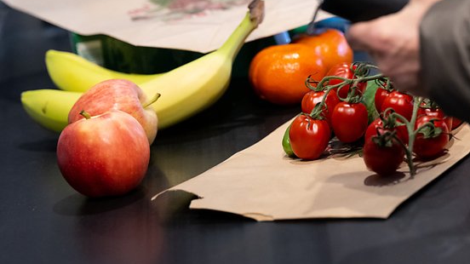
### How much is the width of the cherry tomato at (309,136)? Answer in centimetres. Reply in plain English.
Width-wise, the cherry tomato at (309,136) comes in at 3.4 centimetres.

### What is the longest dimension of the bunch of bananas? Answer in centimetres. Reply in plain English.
The estimate for the length of the bunch of bananas is 22.2 centimetres.

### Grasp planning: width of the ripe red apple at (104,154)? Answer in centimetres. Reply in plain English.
The breadth of the ripe red apple at (104,154) is about 7.1 centimetres.

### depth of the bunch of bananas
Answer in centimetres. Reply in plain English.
The camera sees the bunch of bananas at a depth of 118.5 centimetres.

